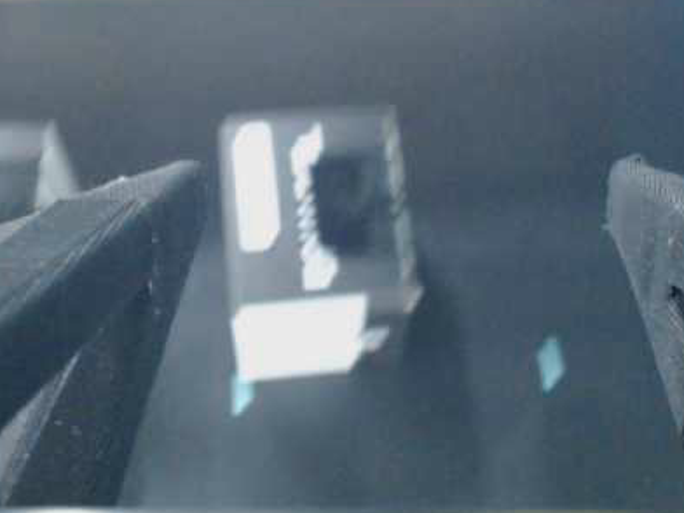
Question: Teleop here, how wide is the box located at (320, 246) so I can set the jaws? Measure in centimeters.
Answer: 5.1 centimeters

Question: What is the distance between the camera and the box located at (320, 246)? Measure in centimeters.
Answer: 30.7 centimeters

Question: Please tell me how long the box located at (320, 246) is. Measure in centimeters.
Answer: 8.0 centimeters

